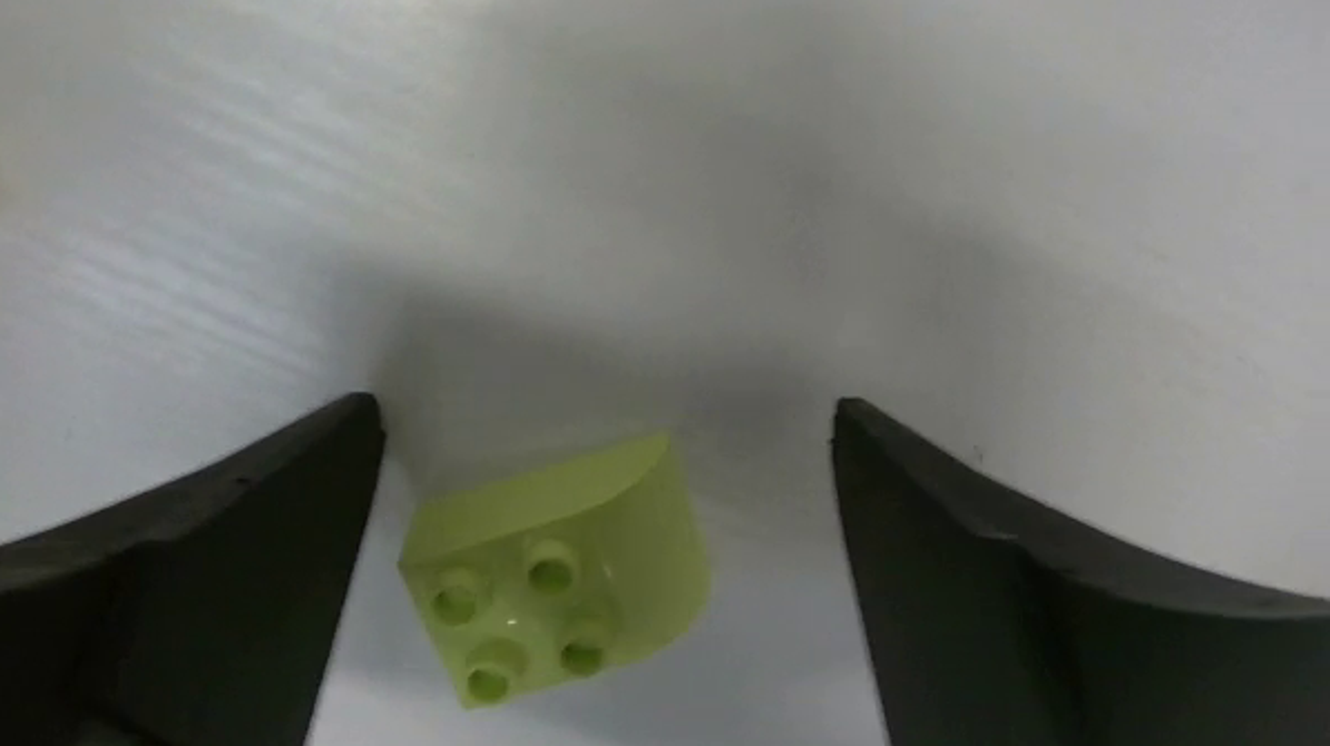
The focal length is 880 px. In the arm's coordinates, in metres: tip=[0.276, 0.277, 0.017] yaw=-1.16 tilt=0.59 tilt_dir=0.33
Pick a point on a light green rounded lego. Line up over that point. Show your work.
Light green rounded lego: pixel (553, 597)
Where the gripper would land: (602, 408)
Error right in the image ≈ -0.009 m
Error up in the image ≈ -0.025 m
Image right, in the arm's axes = (cos(yaw), sin(yaw)) = (cos(-1.16), sin(-1.16)) = (0.399, -0.917)
Image up, in the arm's axes = (-sin(yaw), cos(yaw)) = (0.917, 0.399)
Move = error right * image right + error up * image up = -0.009 * (0.399, -0.917) + (-0.025) * (0.917, 0.399) = (-0.027, -0.002) m
Goal = tip + move = (0.276, 0.277) + (-0.027, -0.002) = (0.249, 0.275) m
Length of the move = sqrt((-0.027)^2 + (-0.002)^2) = 0.027 m
Lined up to begin with (within 0.02 m)? 0.027 >= 0.02, so no
